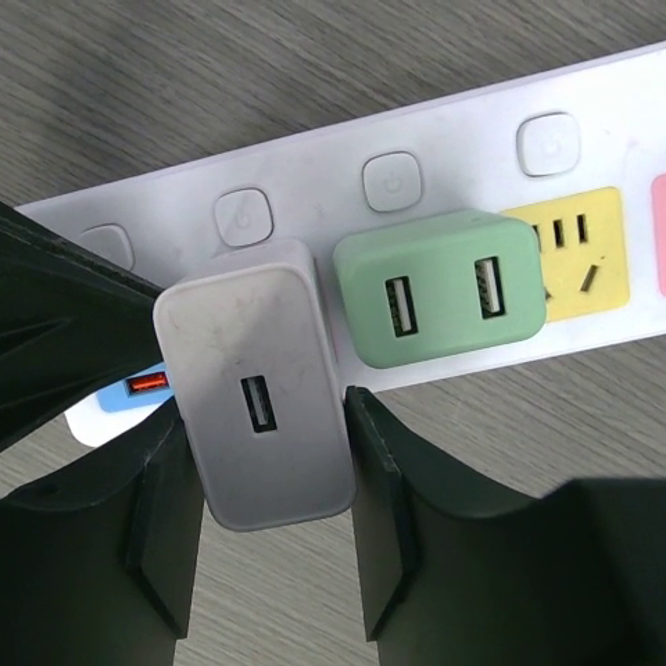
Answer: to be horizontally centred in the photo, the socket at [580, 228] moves left.
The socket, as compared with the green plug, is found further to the right in the image.
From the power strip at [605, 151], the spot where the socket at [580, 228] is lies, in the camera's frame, 3 mm to the left, 19 mm down and 7 mm forward.
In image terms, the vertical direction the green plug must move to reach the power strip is up.
